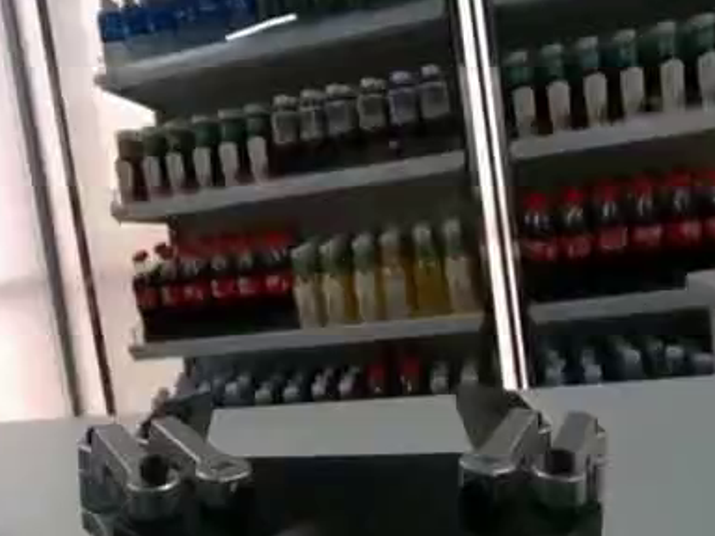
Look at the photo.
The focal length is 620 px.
the surface at [159, 345] further than 3 ft from cam
=> Yep
the surface at [252, 404] further than 12 ft from cam
=> Nope
the surface at [313, 97] further than 6 ft from cam
=> Nope
the surface at [0, 203] further than 20 ft from cam
=> Nope
the surface at [643, 21] further than 2.6 ft from cam
=> Yep
the surface at [648, 302] further than 7 ft from cam
=> Nope
how far apart the surface at [159, 345] and the surface at [648, 302]
[feet] Just the number.
=> 3.7
